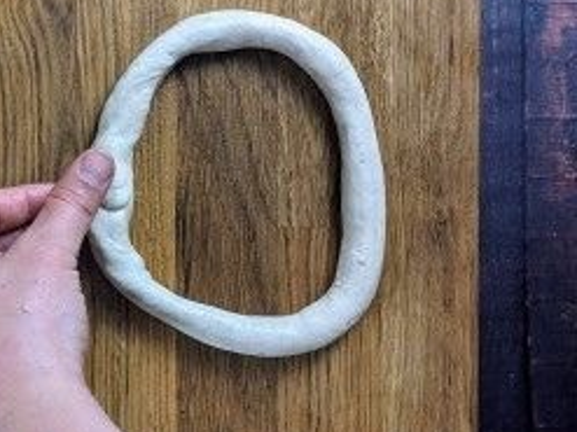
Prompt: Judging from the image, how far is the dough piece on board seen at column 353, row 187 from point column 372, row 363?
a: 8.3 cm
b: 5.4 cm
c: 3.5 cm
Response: a

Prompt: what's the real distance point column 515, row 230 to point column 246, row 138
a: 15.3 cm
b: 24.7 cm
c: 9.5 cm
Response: a

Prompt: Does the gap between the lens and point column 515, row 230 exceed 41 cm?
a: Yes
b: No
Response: a

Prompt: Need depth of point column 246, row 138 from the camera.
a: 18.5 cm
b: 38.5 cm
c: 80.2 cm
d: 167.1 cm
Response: c

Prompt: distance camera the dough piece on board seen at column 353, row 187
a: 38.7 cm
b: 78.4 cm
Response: b

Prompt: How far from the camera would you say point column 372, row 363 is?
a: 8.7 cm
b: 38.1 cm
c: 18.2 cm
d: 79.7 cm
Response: d

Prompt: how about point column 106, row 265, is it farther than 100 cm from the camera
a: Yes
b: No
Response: b

